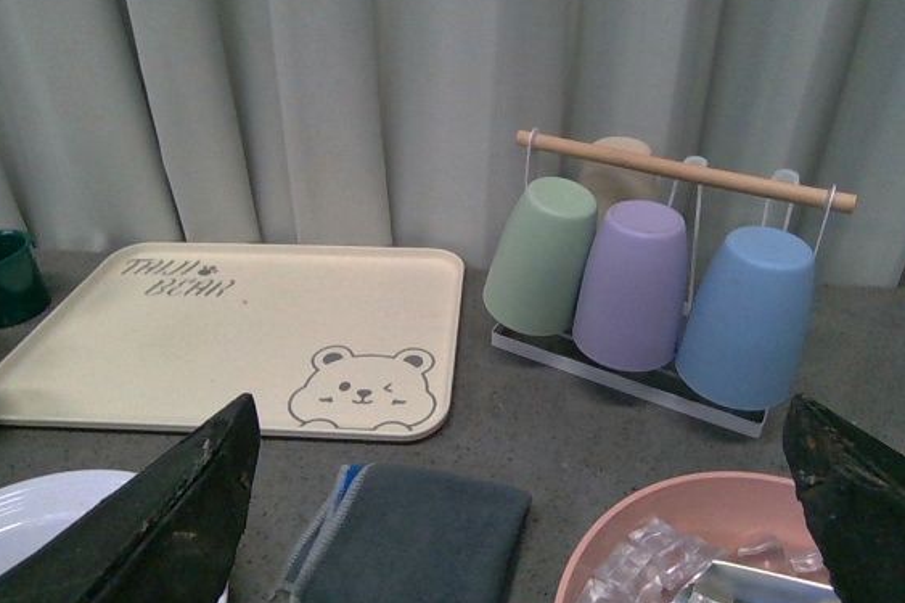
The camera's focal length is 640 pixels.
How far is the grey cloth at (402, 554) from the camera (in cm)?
38.7
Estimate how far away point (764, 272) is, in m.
0.39
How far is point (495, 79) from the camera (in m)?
0.58
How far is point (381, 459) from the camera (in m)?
0.47
